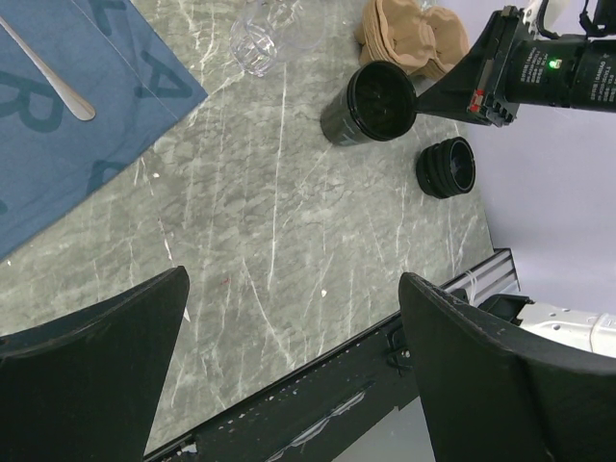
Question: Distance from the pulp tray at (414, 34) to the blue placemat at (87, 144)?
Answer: Somewhere around 47.1 cm.

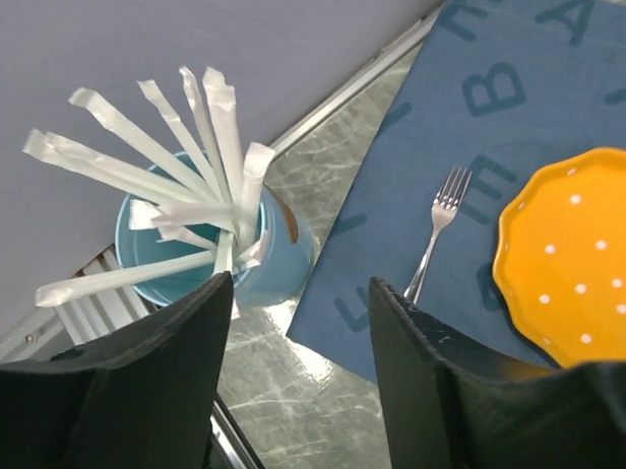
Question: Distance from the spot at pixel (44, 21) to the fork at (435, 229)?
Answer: Somewhere around 32.3 cm.

